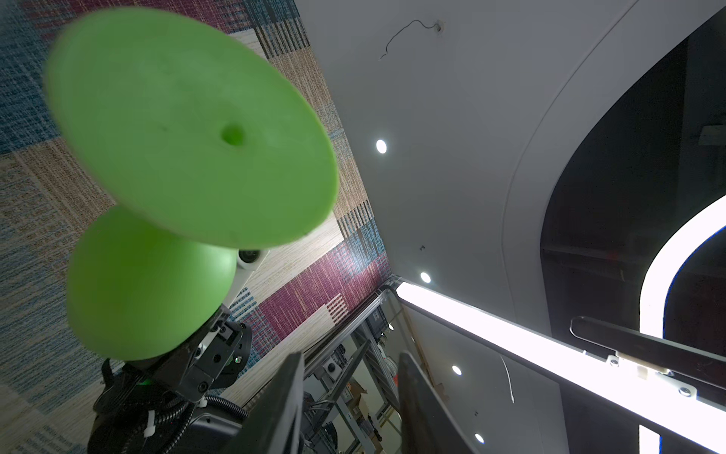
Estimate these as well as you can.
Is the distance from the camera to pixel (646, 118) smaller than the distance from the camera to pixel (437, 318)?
Nope
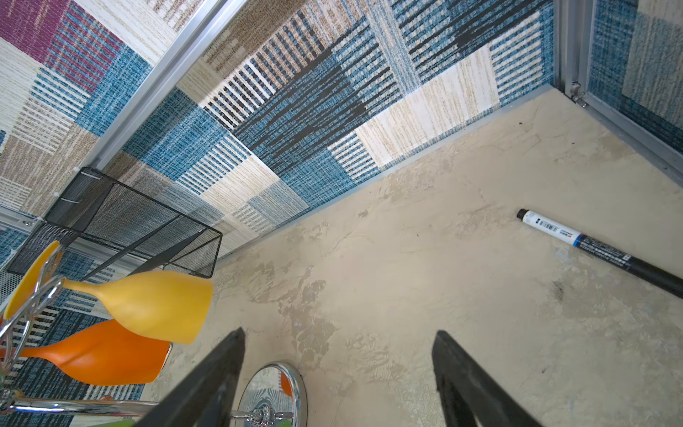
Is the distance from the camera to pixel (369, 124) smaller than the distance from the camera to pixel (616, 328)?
Nope
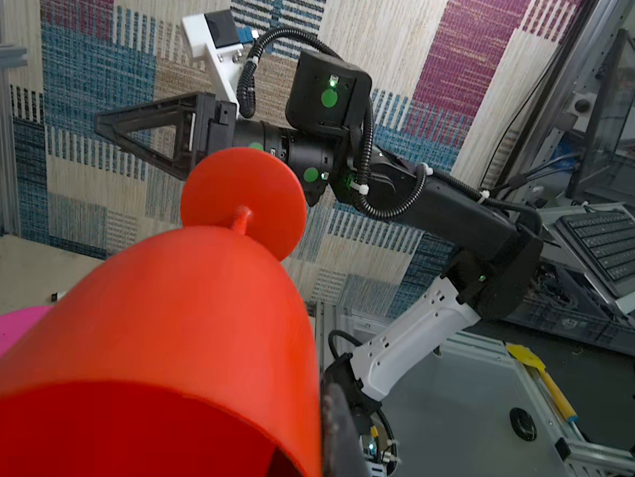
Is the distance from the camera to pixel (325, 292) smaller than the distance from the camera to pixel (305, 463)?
Nope
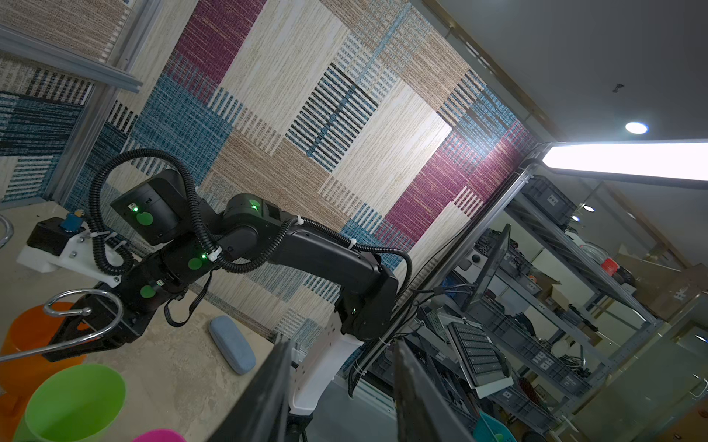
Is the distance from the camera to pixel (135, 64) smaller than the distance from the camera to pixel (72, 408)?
Nope
